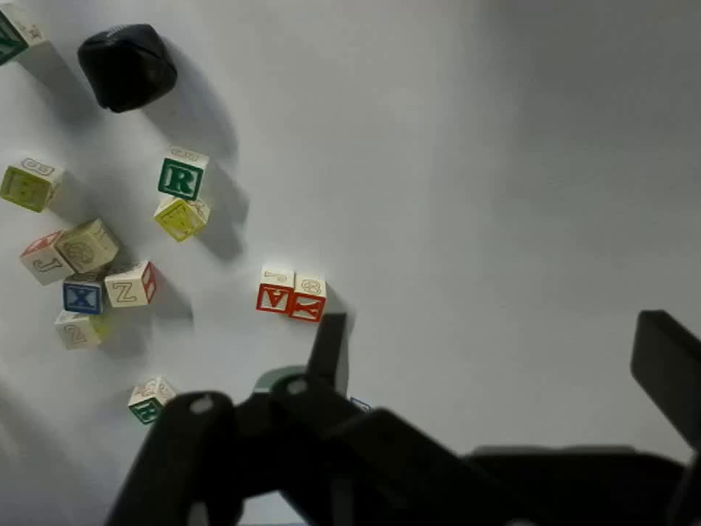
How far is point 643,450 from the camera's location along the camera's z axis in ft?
2.304

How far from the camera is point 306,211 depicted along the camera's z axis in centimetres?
49.0

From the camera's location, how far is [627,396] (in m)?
0.644

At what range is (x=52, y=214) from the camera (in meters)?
0.476

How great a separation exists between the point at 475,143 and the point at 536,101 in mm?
62

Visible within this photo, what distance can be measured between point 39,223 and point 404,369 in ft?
1.234

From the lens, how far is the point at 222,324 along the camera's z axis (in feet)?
1.793

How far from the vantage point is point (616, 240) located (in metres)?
0.524

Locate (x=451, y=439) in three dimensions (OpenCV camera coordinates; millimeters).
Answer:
(127, 221, 662)

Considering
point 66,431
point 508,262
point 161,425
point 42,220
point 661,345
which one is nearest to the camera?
point 161,425

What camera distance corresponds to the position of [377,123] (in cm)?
45.1

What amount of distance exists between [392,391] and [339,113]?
0.324 meters

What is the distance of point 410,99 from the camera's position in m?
0.443

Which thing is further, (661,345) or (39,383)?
(39,383)

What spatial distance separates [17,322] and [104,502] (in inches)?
10.65

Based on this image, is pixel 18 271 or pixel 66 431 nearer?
pixel 18 271

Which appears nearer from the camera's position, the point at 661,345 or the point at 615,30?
the point at 661,345

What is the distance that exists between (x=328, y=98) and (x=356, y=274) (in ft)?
0.559

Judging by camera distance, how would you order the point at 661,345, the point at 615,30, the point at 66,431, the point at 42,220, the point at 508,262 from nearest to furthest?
the point at 661,345, the point at 615,30, the point at 42,220, the point at 508,262, the point at 66,431

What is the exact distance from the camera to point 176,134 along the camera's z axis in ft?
1.468

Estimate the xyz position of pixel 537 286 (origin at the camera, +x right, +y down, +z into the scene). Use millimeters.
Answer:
(196, 24, 547)

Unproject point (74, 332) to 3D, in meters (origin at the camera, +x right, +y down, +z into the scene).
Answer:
(-0.247, 0.062, 0.504)

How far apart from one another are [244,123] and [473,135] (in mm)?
194
